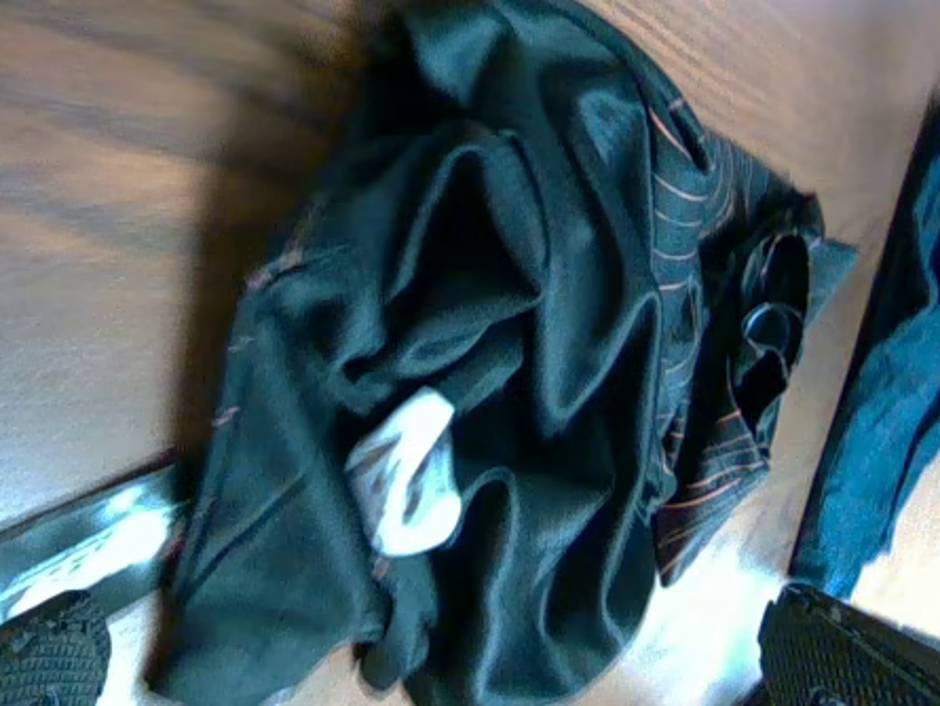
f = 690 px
I'd like the real length of the small pale tag, please. [centimeters] Round it.
3 cm.
Would a ruler show the small pale tag as wider than 6 cm?
No.
